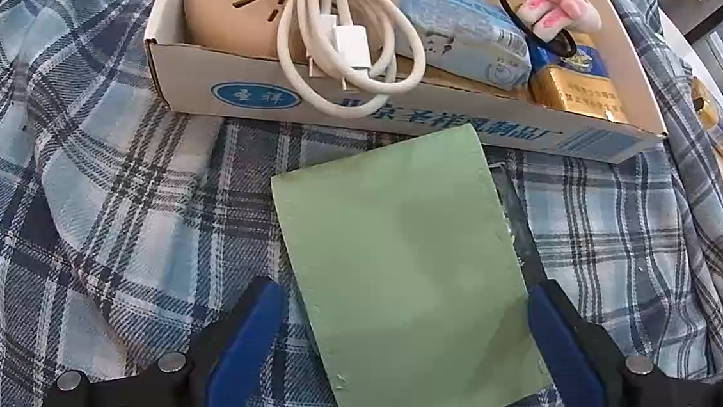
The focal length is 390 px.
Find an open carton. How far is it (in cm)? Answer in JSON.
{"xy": [590, 139], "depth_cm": 17.7}
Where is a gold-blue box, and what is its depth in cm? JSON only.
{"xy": [577, 85], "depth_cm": 19.2}
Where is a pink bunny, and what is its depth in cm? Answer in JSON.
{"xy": [558, 8], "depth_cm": 19.1}
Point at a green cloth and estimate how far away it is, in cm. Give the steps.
Location: (404, 290)
Endpoints: (307, 319), (517, 257)
Apparent span = sqrt((517 - 307)**2 + (319 - 257)**2) = 219 px
Actual span ~ 6.7 cm
Depth = focal length * actual span / apparent span = 390 * 6.7 / 219 = 11.9 cm
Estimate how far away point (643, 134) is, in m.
0.175
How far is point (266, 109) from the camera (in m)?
0.133
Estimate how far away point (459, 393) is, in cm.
10.7
